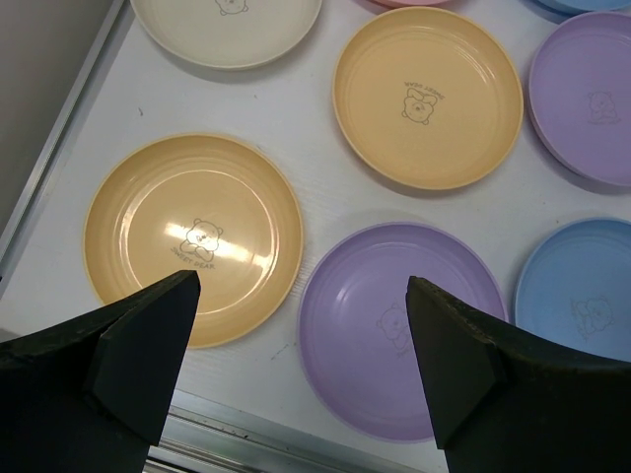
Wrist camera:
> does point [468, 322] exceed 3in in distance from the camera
yep
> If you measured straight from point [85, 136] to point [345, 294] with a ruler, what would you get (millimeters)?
303mm
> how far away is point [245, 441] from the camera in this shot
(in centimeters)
35.3cm
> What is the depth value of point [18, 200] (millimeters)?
380mm
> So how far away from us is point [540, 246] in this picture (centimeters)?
38.3cm
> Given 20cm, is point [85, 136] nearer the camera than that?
nope
